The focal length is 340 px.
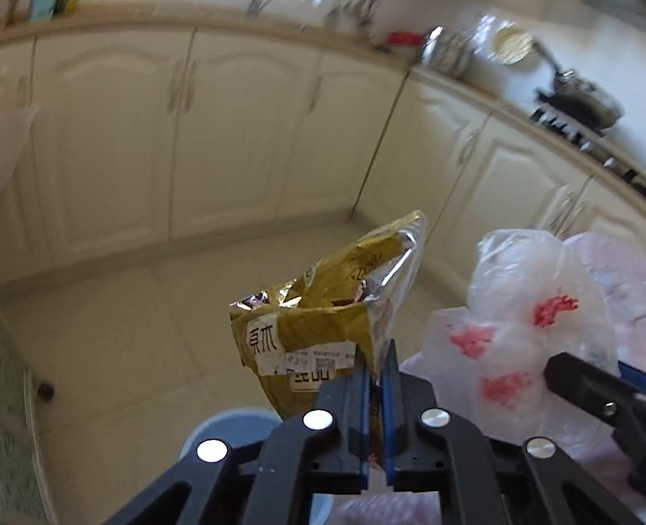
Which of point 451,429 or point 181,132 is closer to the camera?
point 451,429

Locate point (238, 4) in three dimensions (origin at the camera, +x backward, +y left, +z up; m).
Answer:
(-1.089, 0.396, 1.065)

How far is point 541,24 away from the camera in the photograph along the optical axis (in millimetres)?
1093

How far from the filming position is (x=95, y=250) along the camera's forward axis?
909 mm

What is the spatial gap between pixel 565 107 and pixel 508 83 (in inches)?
21.25

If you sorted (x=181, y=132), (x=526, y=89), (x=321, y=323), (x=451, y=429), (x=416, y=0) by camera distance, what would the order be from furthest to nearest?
(x=416, y=0) > (x=526, y=89) > (x=181, y=132) > (x=321, y=323) > (x=451, y=429)

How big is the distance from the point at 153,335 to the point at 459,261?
107.4cm

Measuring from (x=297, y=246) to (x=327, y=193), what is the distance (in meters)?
0.26

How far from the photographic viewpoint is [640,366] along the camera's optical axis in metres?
0.16

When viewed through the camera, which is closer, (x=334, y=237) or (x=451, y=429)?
(x=451, y=429)

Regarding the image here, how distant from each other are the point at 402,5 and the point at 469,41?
0.51 metres

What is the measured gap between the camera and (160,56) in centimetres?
67.4

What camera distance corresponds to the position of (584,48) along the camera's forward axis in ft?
3.19

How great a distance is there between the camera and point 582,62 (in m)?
1.01

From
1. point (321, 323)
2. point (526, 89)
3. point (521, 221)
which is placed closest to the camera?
point (321, 323)

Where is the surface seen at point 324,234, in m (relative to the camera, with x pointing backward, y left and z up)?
(-1.490, -0.008, 0.124)

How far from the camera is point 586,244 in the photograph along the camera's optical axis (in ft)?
1.06

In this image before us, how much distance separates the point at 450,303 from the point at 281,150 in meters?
0.86

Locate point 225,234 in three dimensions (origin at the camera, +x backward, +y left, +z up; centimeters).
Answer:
(-122.8, 36.4, 10.2)

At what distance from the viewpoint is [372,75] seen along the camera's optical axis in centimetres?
110.7

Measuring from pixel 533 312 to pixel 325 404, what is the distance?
0.277 feet

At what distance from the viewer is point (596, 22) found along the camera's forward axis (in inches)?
34.34

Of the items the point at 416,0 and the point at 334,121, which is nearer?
the point at 334,121
